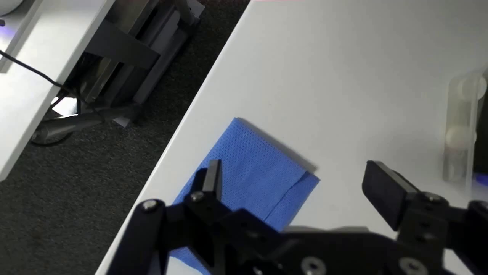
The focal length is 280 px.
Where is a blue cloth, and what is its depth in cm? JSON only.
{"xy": [268, 185], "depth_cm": 34.3}
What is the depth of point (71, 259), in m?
1.316
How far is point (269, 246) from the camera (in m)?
0.083
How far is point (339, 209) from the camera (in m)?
0.366
